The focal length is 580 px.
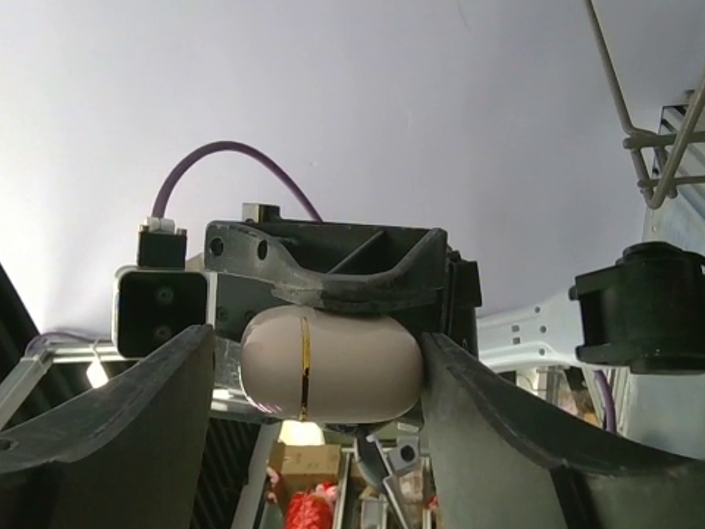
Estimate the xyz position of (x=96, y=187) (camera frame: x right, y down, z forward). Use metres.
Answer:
(-0.343, -0.103, 0.752)

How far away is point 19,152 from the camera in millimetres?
729

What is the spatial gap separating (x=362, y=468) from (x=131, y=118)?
0.53 meters

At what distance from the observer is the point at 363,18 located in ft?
2.02

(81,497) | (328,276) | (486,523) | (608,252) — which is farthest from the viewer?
(608,252)

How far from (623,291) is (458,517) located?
34.4cm

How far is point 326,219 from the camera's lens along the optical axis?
0.76 meters

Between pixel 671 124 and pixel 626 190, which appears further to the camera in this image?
pixel 626 190

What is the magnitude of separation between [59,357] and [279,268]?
85.2 cm

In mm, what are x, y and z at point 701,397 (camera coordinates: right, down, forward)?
(358, 137, 602)

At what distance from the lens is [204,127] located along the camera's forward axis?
695 mm

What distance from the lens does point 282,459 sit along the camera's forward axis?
14.169 ft

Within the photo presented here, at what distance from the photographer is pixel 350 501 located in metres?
4.12

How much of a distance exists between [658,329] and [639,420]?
46.9 centimetres

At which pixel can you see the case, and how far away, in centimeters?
(353, 368), 12.7 centimeters

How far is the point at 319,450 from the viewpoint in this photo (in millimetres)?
4335

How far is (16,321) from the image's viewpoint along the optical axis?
7.824 feet

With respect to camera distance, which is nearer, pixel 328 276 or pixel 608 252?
pixel 328 276
